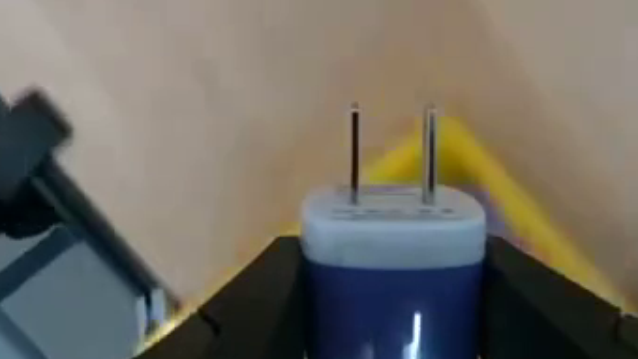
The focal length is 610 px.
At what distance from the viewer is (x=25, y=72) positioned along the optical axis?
0.822 feet

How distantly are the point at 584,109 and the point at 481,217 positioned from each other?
13.2cm

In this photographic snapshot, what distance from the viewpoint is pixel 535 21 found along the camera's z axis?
0.192m

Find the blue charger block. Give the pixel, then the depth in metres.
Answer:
(394, 303), 0.087 metres

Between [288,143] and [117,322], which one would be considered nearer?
[288,143]

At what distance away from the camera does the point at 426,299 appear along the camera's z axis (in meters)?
0.087

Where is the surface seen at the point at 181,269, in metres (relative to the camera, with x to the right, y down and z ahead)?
(-0.062, 0.041, 0.278)

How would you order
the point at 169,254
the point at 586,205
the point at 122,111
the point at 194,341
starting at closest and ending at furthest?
the point at 194,341, the point at 586,205, the point at 122,111, the point at 169,254

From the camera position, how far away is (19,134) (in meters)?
0.256

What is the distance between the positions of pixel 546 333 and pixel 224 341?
3.9 centimetres

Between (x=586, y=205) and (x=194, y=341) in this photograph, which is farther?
(x=586, y=205)

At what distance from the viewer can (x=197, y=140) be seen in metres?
0.244

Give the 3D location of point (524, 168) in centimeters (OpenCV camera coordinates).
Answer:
(7.3, -0.4, 21.6)

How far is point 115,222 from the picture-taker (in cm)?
27.5

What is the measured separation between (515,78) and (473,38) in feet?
0.064

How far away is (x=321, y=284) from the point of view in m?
0.090

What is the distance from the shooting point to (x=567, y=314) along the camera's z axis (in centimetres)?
7.4

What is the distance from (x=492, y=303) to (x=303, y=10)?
0.145m
